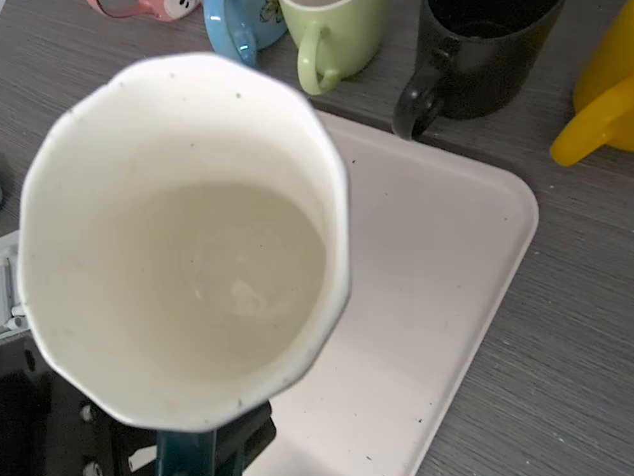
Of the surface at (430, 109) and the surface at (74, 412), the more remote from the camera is the surface at (430, 109).
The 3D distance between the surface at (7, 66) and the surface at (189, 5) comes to 27 cm.
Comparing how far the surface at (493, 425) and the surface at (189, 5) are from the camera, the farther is the surface at (189, 5).
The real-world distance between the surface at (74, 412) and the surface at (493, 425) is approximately 30 cm.
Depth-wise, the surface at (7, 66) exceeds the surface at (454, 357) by 15 cm.
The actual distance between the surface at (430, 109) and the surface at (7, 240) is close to 44 cm.
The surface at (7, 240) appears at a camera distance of 42 cm.
